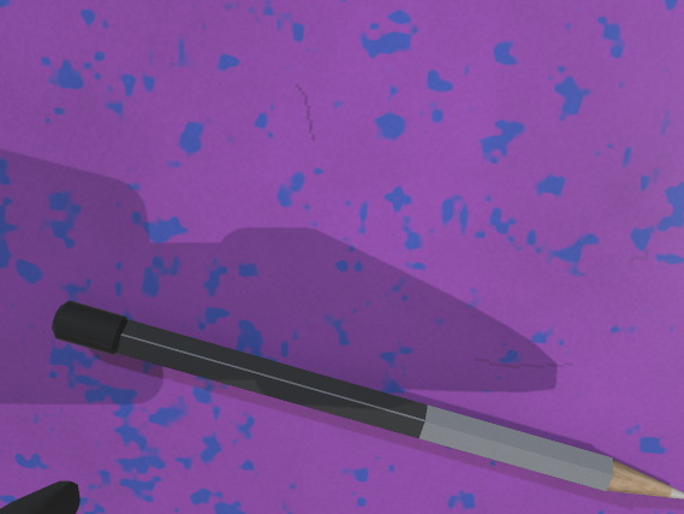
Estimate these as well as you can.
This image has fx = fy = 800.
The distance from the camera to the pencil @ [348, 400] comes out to 14.7 centimetres.
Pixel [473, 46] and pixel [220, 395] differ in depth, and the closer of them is pixel [473, 46].
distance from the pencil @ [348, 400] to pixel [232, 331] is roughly 2.6 centimetres
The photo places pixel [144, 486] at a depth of 16.4 centimetres.
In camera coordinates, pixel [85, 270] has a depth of 15.1 centimetres.
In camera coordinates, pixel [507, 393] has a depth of 15.2 centimetres.
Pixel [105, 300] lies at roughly 15.2 centimetres from the camera.
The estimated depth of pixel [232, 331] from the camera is 15.2 centimetres.
